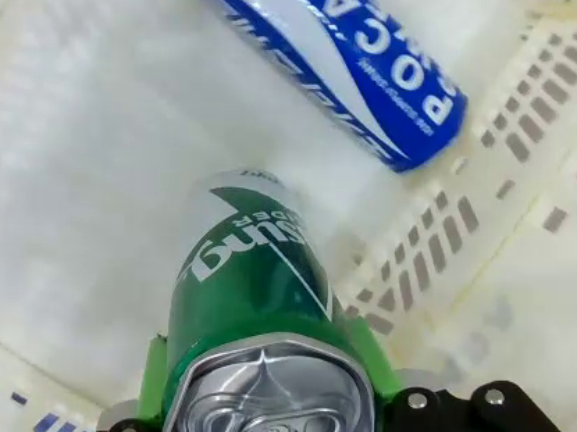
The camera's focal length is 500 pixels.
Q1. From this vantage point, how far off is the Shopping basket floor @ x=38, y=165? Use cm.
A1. The distance from the camera to the Shopping basket floor @ x=38, y=165 is 24 centimetres.

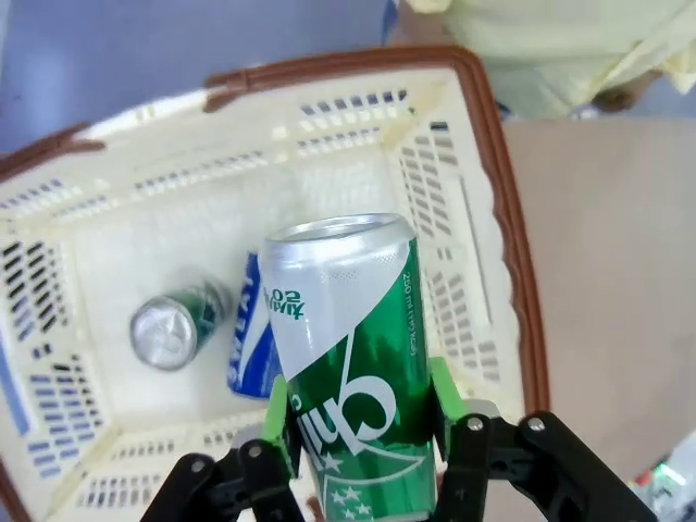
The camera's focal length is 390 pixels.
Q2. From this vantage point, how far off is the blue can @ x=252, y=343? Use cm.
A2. The distance from the camera to the blue can @ x=252, y=343 is 34 centimetres.

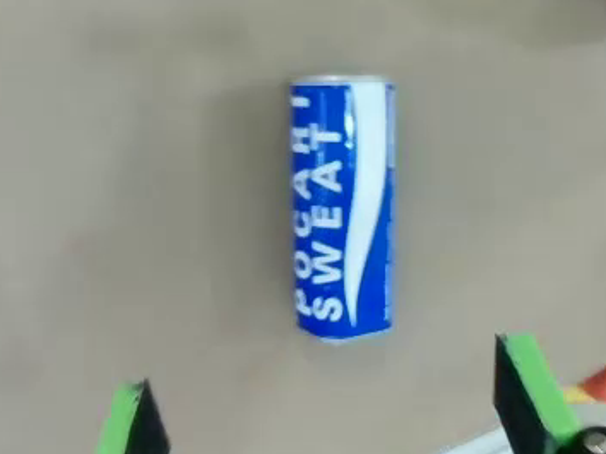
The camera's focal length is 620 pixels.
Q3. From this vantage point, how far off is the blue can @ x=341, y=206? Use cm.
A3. The distance from the camera to the blue can @ x=341, y=206 is 30 centimetres.

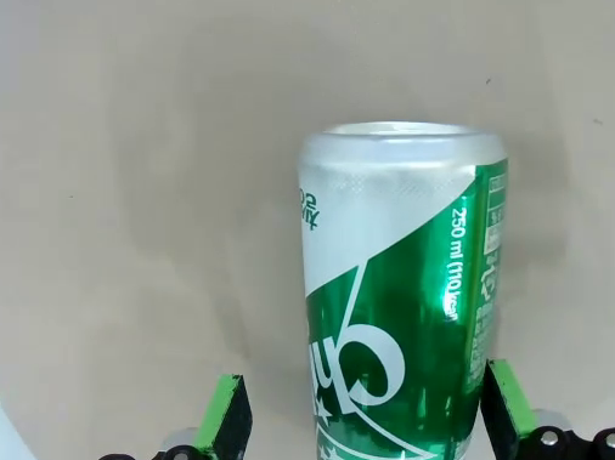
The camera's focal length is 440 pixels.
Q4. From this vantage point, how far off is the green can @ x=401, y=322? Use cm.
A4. The distance from the camera to the green can @ x=401, y=322 is 9 centimetres.

